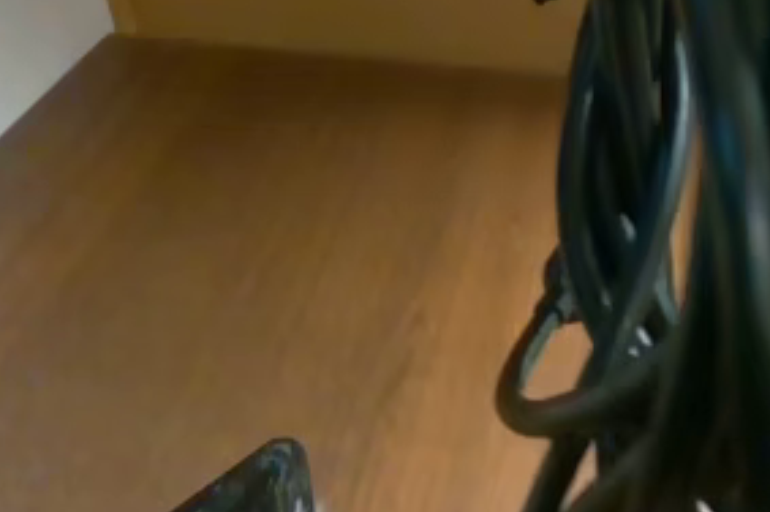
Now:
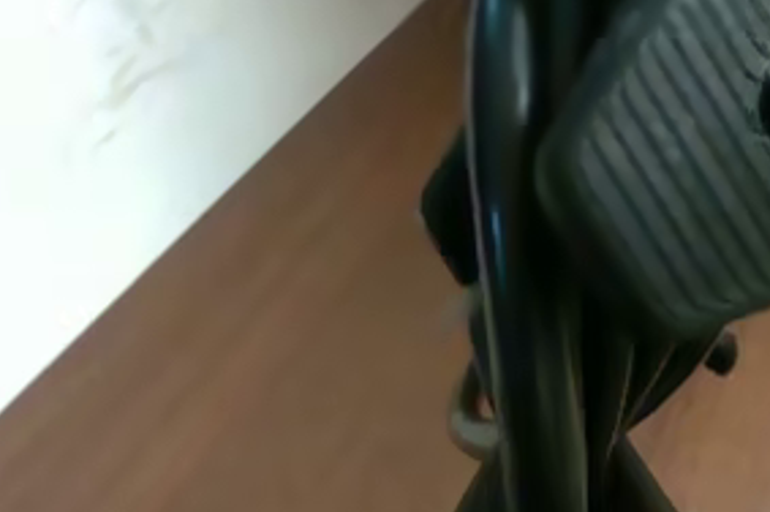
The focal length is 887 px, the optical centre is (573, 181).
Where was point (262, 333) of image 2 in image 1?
out of view
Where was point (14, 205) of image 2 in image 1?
out of view
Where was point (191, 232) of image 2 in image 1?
out of view
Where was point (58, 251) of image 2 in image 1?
out of view
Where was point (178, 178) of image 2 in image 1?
out of view
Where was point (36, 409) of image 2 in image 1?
out of view
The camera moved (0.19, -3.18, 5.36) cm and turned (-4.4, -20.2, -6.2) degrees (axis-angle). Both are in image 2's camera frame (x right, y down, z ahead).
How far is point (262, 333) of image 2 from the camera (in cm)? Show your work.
Same point in image 1: out of view, so can't triangulate
Depth by eye ~ 61.4 cm
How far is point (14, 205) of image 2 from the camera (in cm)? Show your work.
Same point in image 1: out of view, so can't triangulate
Depth by eye ~ 55.5 cm
